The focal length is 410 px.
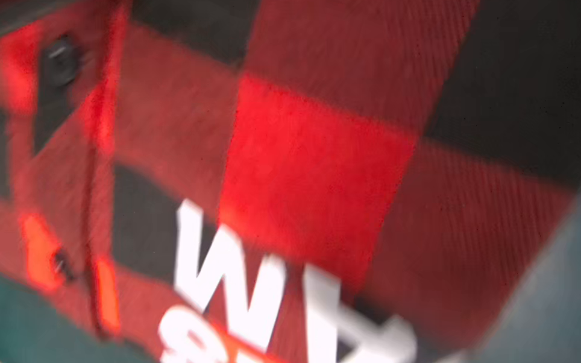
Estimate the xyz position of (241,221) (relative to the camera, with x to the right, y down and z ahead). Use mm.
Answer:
(-19, 14, 151)

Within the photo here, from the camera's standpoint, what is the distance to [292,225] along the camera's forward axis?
0.147 m

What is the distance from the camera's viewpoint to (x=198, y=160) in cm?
14.4

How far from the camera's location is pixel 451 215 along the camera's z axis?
0.133 meters

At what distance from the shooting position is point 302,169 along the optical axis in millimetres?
136

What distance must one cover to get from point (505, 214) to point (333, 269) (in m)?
0.057

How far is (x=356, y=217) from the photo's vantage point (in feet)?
0.460

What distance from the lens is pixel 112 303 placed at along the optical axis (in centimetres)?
20.4

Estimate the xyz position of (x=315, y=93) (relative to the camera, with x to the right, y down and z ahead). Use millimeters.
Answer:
(7, -25, 123)

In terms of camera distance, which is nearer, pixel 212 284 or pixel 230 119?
pixel 230 119

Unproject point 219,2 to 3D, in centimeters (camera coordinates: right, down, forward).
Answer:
(-2.2, -5.0, 11.9)

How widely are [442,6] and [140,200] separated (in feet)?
0.403

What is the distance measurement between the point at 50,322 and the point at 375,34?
270mm

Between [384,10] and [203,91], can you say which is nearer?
[384,10]

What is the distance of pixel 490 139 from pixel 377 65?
3.7 centimetres

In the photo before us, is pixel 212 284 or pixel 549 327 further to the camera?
pixel 212 284

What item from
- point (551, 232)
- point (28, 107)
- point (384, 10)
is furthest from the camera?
point (28, 107)

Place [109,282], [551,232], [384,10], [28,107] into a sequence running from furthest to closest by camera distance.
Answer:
[109,282], [28,107], [551,232], [384,10]

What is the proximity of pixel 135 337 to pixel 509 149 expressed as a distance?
0.191m

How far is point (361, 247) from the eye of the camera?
0.145 meters

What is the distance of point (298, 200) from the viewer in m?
0.141

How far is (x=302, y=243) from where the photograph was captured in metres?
0.150

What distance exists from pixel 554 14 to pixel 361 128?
0.051 metres
